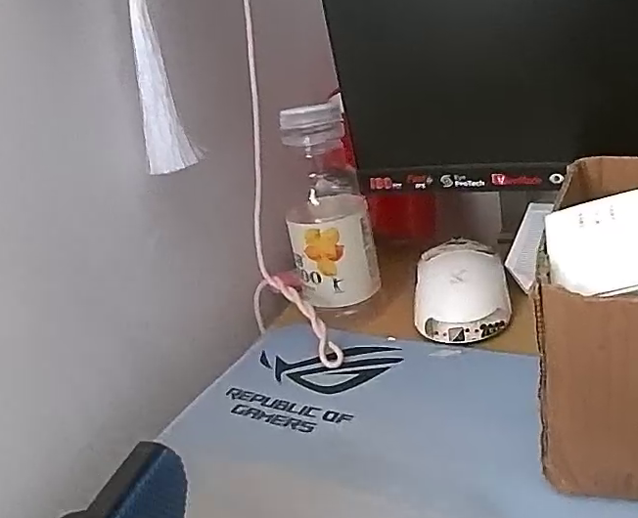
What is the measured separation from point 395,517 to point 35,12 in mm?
318

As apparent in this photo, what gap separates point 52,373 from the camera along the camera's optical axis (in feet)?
1.056

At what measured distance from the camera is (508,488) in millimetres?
245

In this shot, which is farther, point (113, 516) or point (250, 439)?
point (250, 439)

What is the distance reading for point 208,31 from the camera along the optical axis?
1.266ft

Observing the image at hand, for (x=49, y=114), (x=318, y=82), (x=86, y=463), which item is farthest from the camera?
(x=318, y=82)

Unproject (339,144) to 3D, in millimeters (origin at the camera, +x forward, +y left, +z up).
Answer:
(380, -12, 73)

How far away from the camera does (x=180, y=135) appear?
359 mm

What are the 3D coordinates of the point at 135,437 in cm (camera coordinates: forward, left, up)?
(36.6, 12.1, -11.2)

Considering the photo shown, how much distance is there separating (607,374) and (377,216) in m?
0.325

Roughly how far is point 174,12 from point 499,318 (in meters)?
0.285

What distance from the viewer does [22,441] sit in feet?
0.994

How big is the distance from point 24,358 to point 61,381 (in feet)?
0.092

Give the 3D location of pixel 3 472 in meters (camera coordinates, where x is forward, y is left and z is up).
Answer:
(0.290, 0.182, -0.114)

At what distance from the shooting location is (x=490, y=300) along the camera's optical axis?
1.191ft

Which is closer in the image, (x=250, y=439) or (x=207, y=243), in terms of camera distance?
(x=250, y=439)

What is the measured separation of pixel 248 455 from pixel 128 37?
0.255 m

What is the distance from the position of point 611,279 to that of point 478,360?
0.154m

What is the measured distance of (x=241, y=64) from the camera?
41.1 cm

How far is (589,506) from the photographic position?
0.221 metres

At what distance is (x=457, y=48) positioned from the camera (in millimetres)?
310

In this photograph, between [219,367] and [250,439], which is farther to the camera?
[219,367]

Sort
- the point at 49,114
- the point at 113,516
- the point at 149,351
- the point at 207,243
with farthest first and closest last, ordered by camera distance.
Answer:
the point at 207,243 > the point at 149,351 > the point at 49,114 > the point at 113,516
